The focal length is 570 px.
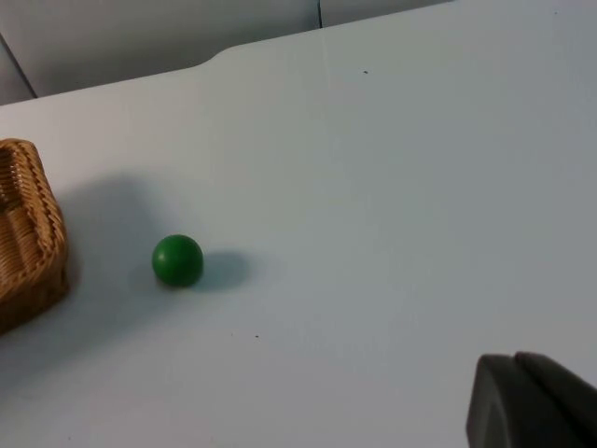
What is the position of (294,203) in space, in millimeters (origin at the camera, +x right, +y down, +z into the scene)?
(-3, -35, 543)

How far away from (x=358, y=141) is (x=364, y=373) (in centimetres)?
26.3

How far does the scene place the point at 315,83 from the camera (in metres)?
0.665

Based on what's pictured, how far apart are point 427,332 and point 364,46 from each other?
0.408 m

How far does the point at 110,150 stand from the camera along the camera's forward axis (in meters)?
0.633

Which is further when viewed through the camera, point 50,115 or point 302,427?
point 50,115

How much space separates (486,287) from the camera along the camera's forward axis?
0.454 meters

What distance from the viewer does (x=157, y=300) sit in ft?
1.608

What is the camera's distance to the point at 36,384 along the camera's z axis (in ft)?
1.485

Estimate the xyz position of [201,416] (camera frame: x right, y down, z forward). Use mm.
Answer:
(-70, 128, 415)

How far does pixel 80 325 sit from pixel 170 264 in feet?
0.306

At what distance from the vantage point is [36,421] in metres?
0.432

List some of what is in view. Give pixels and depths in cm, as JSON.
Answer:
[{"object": "ball", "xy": [177, 260], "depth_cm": 47.4}]

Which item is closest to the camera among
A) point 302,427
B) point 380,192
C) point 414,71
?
point 302,427

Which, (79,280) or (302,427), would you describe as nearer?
(302,427)

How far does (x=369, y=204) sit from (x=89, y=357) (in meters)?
0.276

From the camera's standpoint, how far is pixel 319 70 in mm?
681

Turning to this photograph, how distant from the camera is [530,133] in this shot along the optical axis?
56.1 cm
